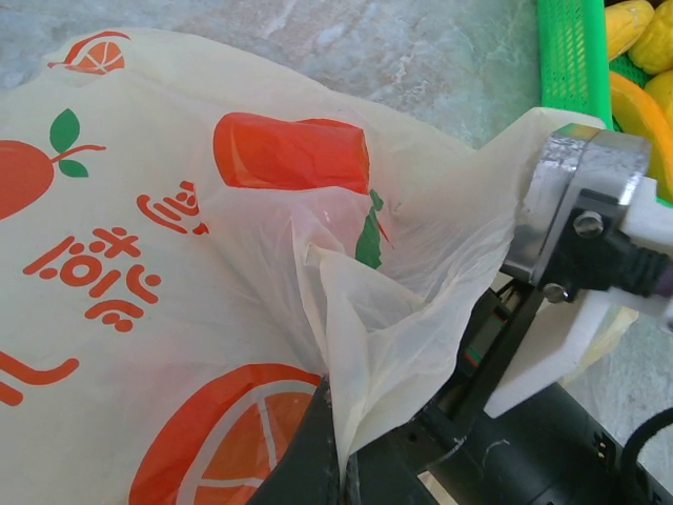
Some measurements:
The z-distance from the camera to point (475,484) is 127 mm.
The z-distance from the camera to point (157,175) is 212 mm.
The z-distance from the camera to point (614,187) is 91 mm.
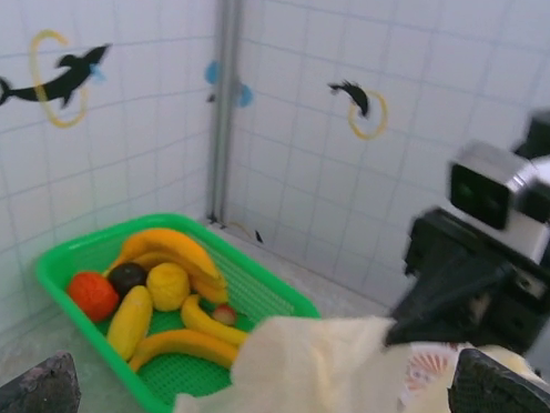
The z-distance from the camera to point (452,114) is 684 mm.
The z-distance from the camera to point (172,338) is 594 mm.
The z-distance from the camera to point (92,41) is 603 mm.
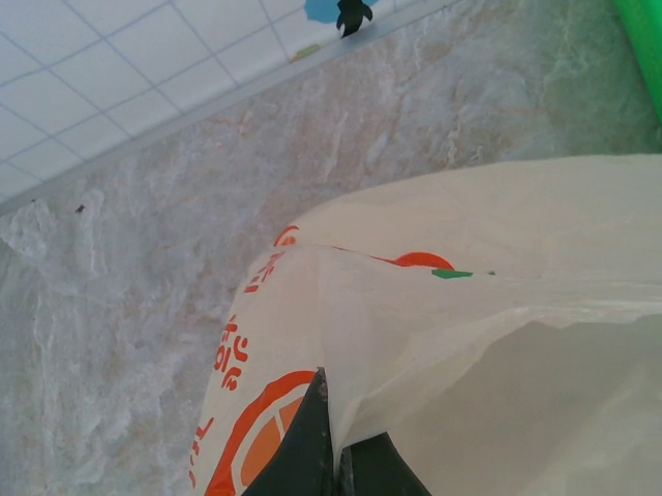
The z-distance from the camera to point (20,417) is 426 mm.
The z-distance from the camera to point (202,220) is 425 mm.
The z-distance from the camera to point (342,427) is 67 mm.
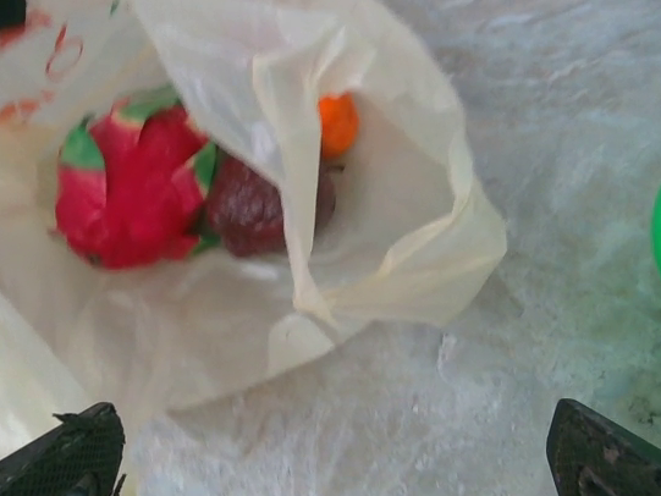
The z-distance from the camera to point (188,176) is 296 mm.
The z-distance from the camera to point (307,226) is 185 mm.
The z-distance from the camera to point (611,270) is 284 mm.
